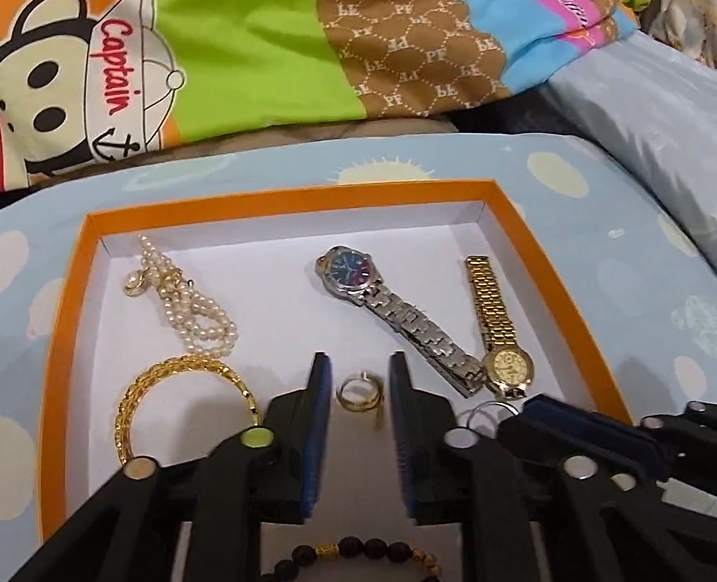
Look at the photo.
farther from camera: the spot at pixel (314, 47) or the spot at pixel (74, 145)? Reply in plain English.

From the camera's viewpoint, the farther of the spot at pixel (314, 47) and the spot at pixel (74, 145) is the spot at pixel (314, 47).

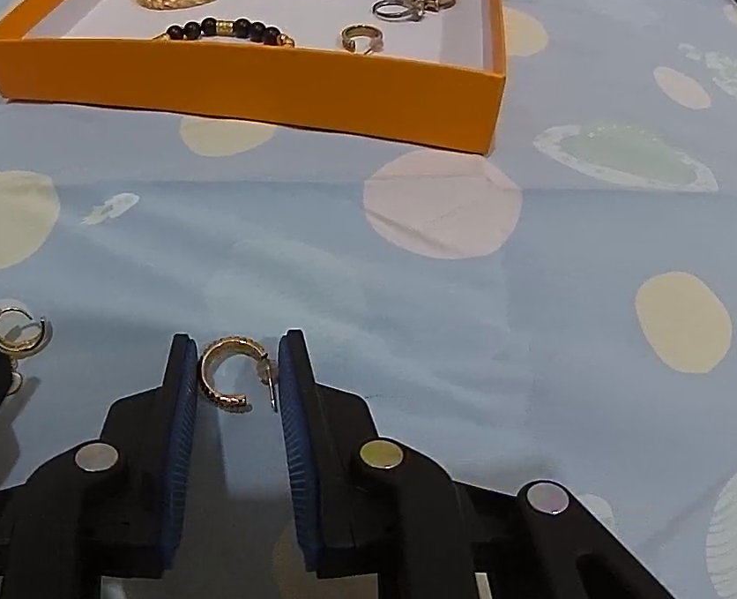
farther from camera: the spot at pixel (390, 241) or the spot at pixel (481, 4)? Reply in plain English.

From the camera's viewpoint, the farther of the spot at pixel (390, 241) and the spot at pixel (481, 4) is the spot at pixel (481, 4).

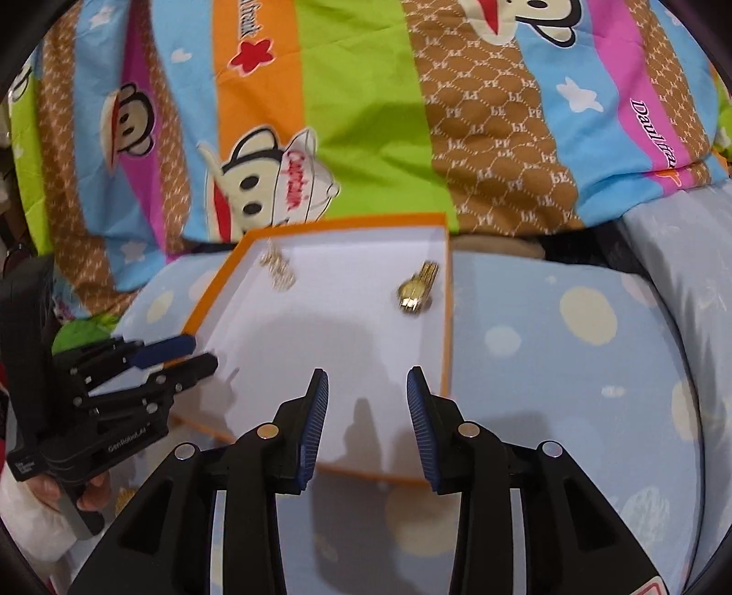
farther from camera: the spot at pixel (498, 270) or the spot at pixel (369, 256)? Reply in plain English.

From the camera's viewpoint, the farther of the spot at pixel (498, 270) and the spot at pixel (369, 256) is the spot at pixel (369, 256).

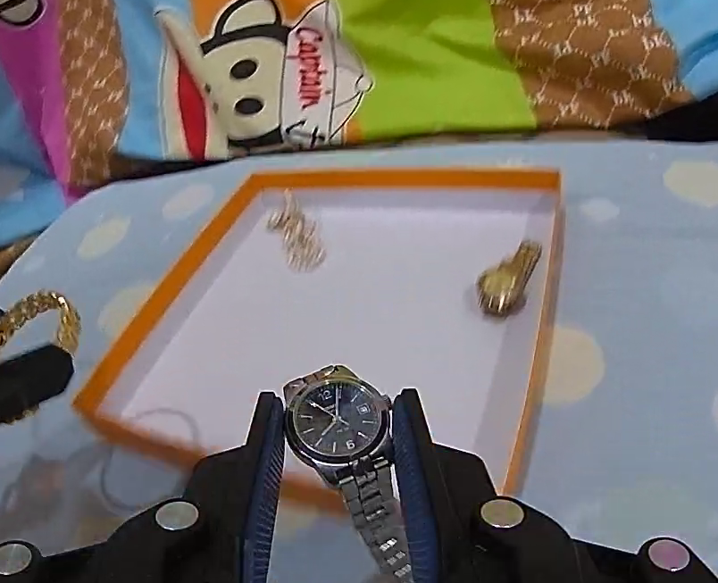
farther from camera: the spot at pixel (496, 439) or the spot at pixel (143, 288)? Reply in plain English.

From the camera's viewpoint, the farther of the spot at pixel (496, 439) and the spot at pixel (143, 288) is the spot at pixel (143, 288).

